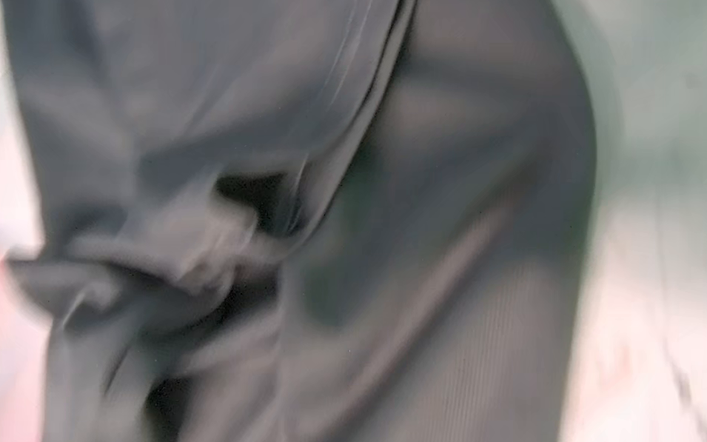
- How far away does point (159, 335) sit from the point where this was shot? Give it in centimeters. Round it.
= 19
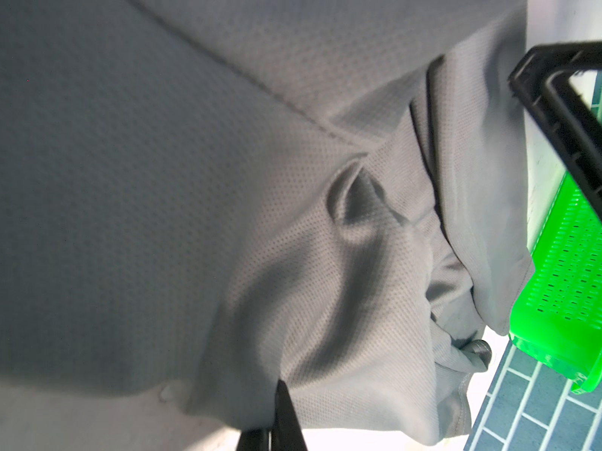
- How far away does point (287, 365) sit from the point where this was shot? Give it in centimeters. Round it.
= 9
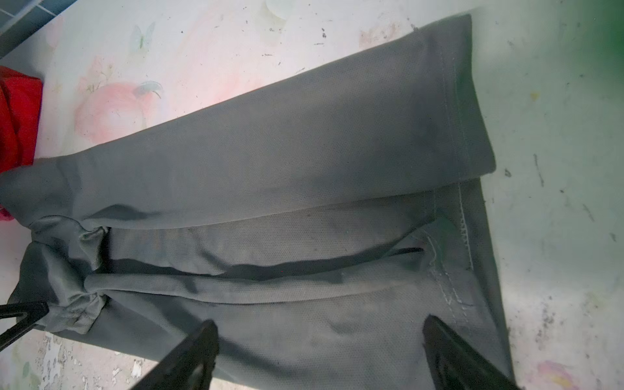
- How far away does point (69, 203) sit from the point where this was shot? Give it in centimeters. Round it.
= 29
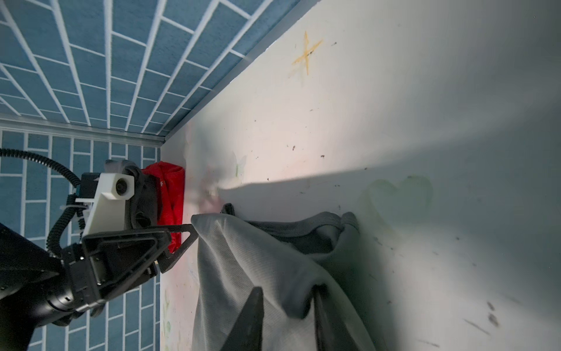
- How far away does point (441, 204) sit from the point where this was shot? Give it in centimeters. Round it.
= 10
